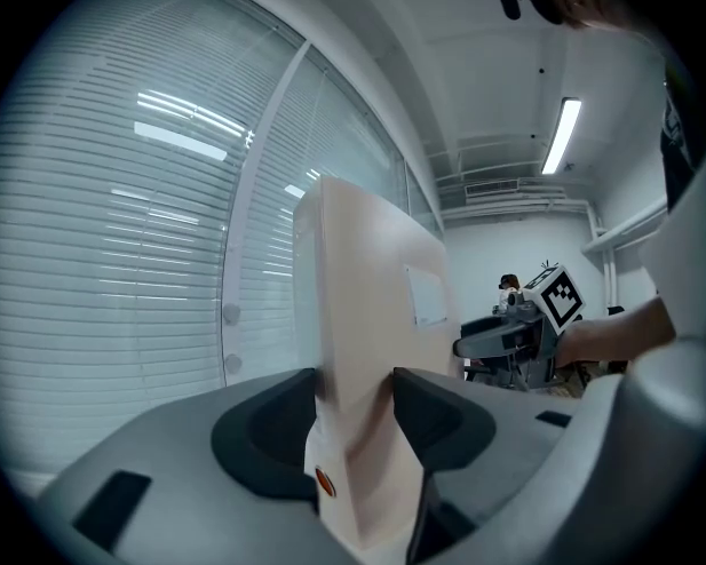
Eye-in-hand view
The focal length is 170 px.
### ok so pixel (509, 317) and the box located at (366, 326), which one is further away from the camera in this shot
pixel (509, 317)

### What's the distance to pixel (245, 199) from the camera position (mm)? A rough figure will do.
307 millimeters

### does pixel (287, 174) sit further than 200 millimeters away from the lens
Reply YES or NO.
YES

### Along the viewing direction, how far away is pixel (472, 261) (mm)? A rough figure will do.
2876 millimeters

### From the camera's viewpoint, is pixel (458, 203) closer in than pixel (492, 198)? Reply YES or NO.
NO

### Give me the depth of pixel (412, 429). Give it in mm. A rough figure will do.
73 millimeters

